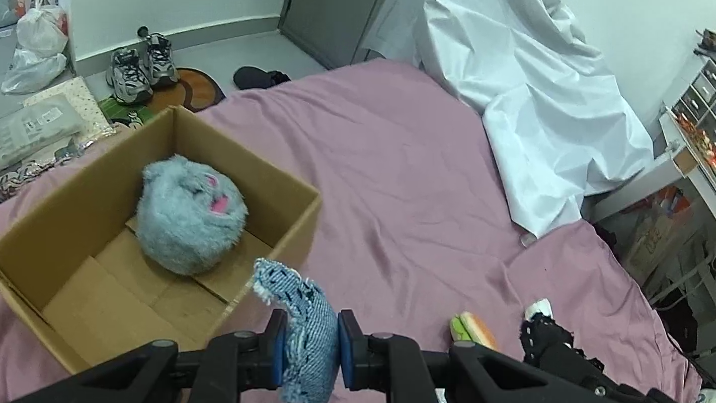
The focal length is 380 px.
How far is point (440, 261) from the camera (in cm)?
38.0
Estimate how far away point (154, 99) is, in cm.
106.8
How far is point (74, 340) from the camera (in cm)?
24.4
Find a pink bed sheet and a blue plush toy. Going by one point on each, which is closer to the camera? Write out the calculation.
Pink bed sheet: at (417, 239), depth: about 39.0 cm
Blue plush toy: at (190, 212), depth: about 26.0 cm
Depths: 26.0 < 39.0
Answer: blue plush toy
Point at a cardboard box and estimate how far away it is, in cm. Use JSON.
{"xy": [73, 271], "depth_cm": 27.2}
